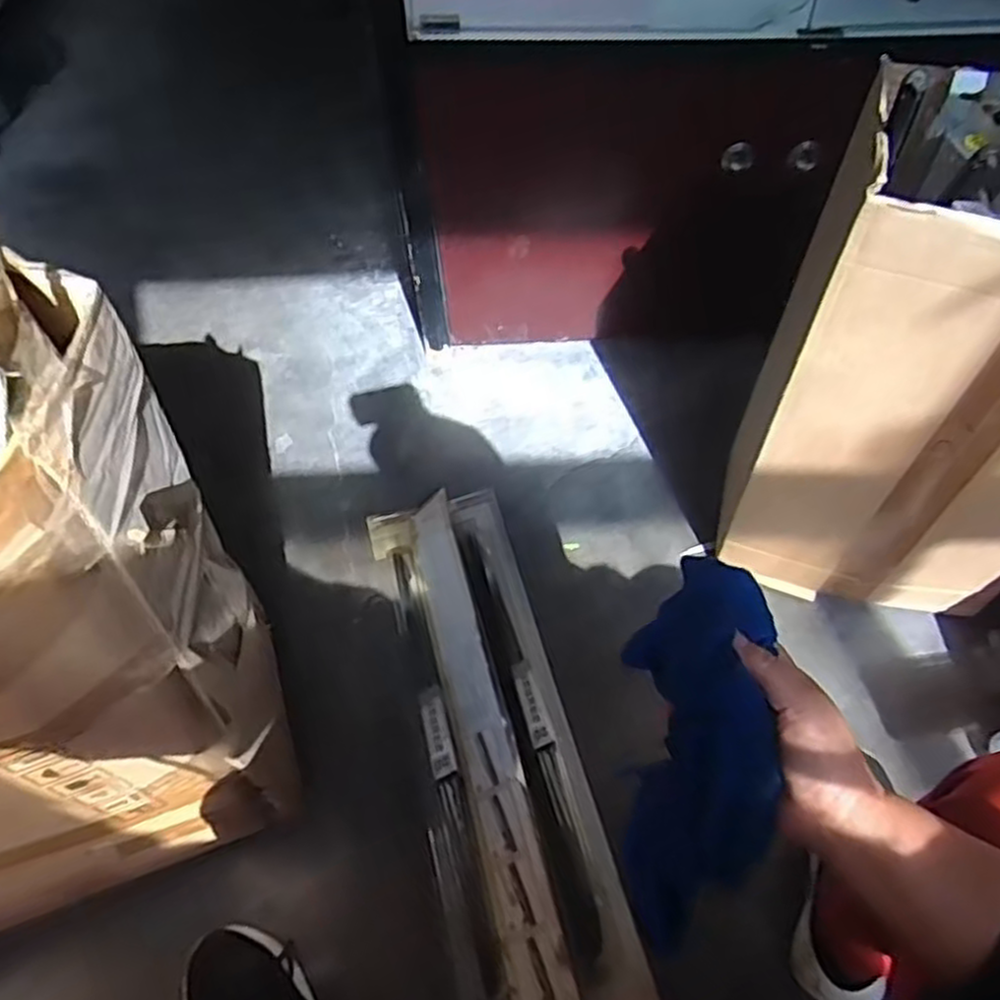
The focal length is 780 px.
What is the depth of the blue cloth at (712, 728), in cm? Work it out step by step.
Opposite edges: (685, 557), (682, 937)
Actual size ≈ 21.5 cm
Size in pixels = √((685 − 682)² + (937 − 557)²) = 380 px
Depth = focal length × actual size / size in pixels = 780 × 21.5 / 380 = 44.1 cm
